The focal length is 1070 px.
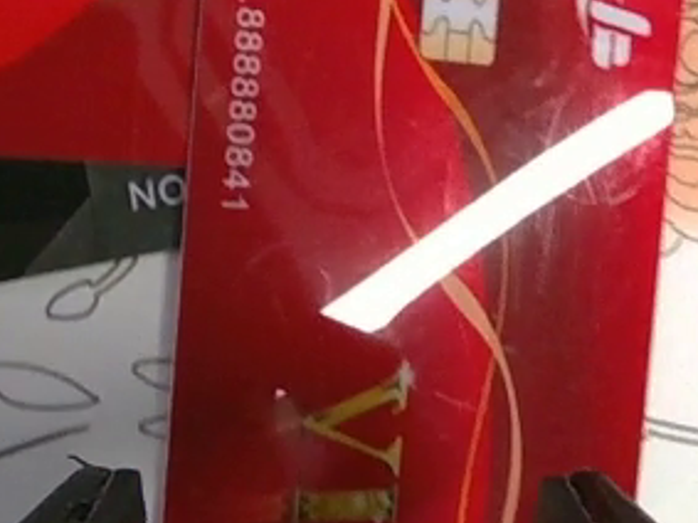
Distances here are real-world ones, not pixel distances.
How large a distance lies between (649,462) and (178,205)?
6.3 centimetres

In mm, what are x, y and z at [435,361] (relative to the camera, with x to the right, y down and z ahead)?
(9, 10, 115)

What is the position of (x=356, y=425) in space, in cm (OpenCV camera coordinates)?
(0.1, 1.7, 11.3)

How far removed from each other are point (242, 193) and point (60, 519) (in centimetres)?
3.6

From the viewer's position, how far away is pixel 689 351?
4.98 inches

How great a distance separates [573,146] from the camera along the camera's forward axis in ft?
0.38

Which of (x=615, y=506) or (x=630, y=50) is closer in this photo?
(x=615, y=506)

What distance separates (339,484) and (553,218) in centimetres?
3.6

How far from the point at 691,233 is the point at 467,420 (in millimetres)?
35

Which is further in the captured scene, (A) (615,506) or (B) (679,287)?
(B) (679,287)

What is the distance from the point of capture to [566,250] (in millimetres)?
118

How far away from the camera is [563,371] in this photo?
12.0 cm

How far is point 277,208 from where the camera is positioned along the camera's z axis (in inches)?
4.20

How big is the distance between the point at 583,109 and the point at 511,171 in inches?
0.43

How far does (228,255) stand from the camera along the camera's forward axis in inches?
4.16

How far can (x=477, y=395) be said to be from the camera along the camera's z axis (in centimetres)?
11.7

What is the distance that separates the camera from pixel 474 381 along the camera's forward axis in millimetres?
116

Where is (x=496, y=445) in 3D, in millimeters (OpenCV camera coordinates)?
(16, 19, 118)

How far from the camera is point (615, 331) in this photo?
4.78 inches

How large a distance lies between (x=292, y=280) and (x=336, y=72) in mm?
21
